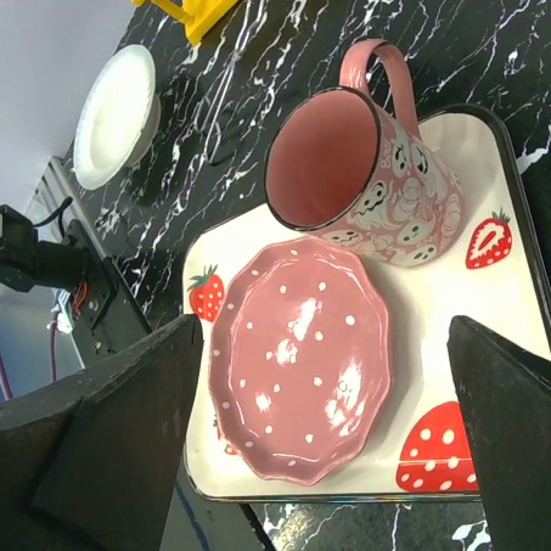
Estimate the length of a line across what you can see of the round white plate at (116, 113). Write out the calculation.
Physical span ≈ 20.2 cm
Edge pixels: (89, 190), (149, 50)
Apparent span = √((149 - 89)² + (190 - 50)²) = 152 px
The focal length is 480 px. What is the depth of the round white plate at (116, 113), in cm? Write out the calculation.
Depth = focal length · physical span / apparent span = 480 · 20.2 / 152 = 63.8 cm
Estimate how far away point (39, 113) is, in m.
0.817
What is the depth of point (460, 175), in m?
0.345
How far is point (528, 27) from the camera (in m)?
0.340
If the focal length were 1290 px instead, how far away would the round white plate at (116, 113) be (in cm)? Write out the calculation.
Depth = focal length · physical span / apparent span = 1290 · 20.2 / 152 = 171.4 cm
